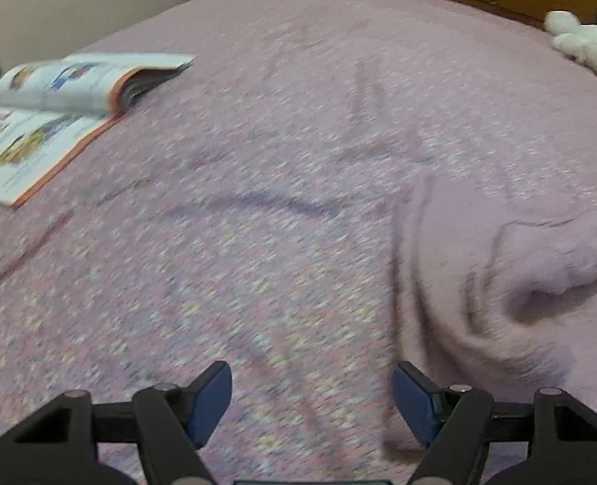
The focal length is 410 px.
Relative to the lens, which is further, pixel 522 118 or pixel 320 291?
pixel 522 118

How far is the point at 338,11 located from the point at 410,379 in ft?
3.013

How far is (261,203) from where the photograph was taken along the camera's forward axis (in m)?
0.327

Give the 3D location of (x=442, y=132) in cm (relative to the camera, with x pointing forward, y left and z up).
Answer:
(43.9, -16.2, 12.7)

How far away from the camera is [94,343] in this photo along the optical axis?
22.6 cm

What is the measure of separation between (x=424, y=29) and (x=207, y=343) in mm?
848

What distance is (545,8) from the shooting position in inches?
79.77

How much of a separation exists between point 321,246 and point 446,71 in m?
0.473

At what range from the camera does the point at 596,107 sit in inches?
24.53

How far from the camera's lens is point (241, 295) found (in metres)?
0.260

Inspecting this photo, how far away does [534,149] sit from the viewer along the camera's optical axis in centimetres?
44.4

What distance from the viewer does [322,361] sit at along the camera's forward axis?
0.757 ft

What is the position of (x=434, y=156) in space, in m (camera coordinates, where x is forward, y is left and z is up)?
(0.398, -0.136, 0.089)

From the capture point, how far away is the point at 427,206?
331 mm

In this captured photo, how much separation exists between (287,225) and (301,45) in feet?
1.444

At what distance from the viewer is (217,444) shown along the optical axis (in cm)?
19.0

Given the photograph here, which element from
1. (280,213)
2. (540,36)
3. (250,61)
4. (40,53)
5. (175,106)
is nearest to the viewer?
(280,213)

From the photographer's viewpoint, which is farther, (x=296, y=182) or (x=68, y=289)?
(x=296, y=182)

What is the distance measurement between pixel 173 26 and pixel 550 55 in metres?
0.932

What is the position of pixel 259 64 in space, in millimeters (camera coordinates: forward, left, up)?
(546, 57, 253)

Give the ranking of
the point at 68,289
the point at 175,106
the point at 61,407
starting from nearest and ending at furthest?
the point at 61,407 → the point at 68,289 → the point at 175,106

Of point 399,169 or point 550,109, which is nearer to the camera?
point 399,169

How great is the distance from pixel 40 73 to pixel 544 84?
848 millimetres
